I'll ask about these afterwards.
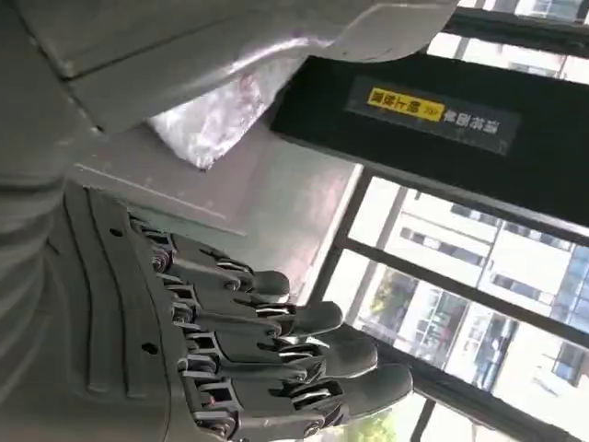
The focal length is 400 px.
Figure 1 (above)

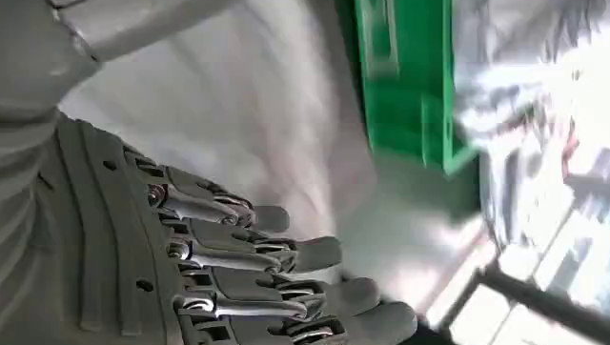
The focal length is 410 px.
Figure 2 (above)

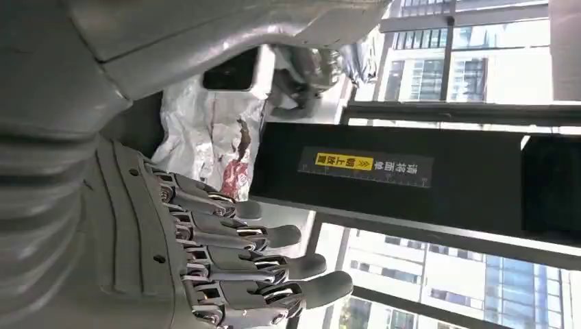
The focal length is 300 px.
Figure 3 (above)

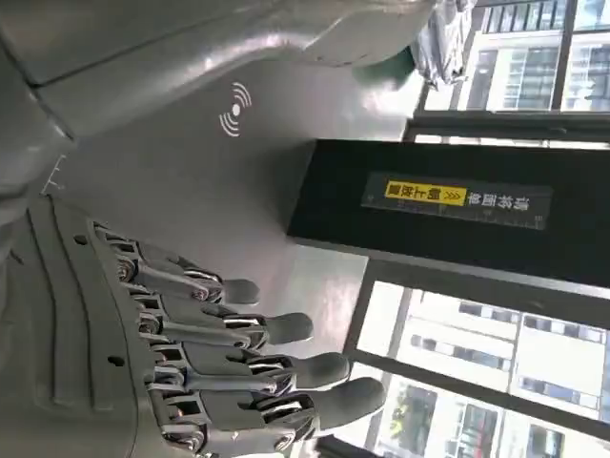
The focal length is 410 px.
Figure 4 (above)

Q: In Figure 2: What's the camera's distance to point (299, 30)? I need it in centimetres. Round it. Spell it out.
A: Thirty-one centimetres.
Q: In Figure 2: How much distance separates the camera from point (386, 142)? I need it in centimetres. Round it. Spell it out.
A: Forty-one centimetres.
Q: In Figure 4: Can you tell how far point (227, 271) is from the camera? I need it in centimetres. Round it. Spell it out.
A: Forty-three centimetres.
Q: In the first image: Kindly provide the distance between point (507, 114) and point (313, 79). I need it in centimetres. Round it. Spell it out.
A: Twenty-three centimetres.
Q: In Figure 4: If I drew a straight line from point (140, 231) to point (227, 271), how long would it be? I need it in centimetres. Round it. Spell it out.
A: Thirteen centimetres.
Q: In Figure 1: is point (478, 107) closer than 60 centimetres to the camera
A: Yes.
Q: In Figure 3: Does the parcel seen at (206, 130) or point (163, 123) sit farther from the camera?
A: The parcel seen at (206, 130).
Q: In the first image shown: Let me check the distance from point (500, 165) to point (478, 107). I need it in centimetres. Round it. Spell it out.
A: Seven centimetres.
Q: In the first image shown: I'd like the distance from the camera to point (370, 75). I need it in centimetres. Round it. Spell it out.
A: Forty-six centimetres.
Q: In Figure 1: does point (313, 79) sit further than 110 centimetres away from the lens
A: No.
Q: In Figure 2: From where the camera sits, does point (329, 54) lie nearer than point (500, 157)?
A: Yes.
